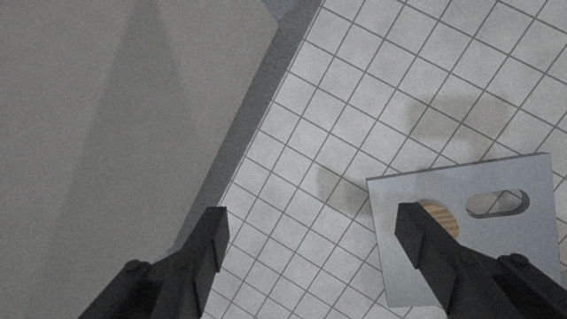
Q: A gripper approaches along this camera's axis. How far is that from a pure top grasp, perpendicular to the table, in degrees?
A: 15
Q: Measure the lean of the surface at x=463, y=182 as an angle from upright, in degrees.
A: 90
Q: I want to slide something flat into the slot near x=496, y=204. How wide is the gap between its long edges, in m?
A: 0.021
